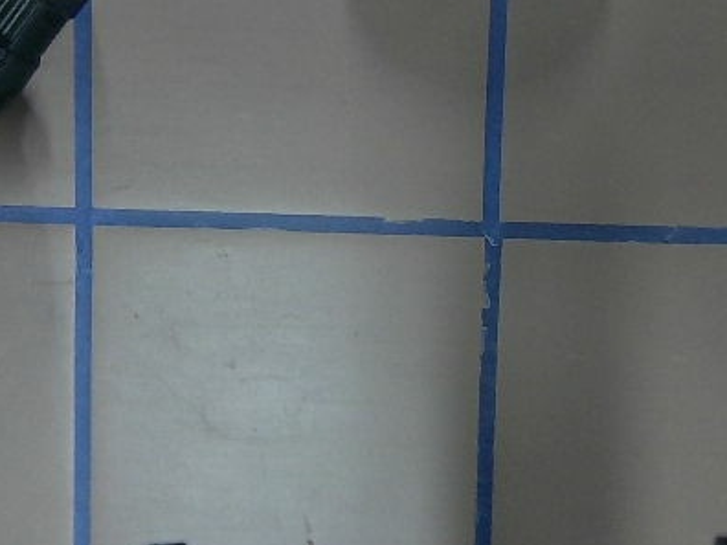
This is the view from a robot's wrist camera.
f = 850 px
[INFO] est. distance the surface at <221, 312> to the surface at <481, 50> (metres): 0.216
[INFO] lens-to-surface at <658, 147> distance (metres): 0.489
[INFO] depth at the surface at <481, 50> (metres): 0.487
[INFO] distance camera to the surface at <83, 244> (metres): 0.503
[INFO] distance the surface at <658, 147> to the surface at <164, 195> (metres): 0.289
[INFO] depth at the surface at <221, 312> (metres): 0.505
